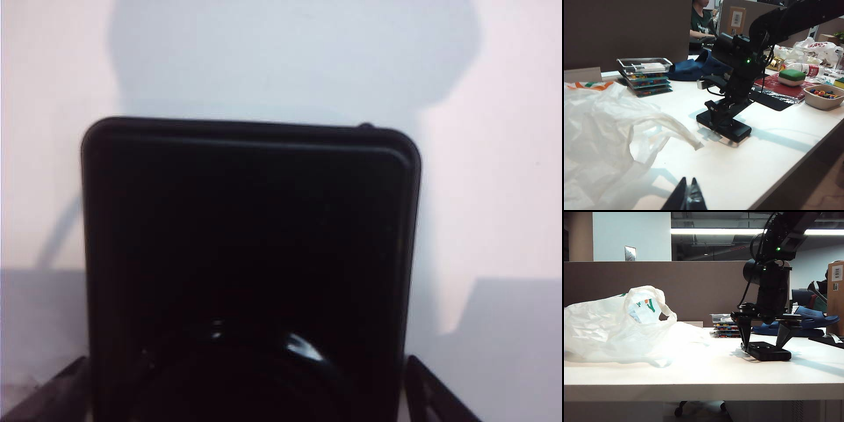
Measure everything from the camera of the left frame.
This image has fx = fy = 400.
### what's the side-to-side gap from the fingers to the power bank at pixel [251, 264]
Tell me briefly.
0.2 cm to the right, roughly.

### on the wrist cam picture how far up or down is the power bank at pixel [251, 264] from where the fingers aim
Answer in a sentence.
That's 3.0 cm up, gripper frame.

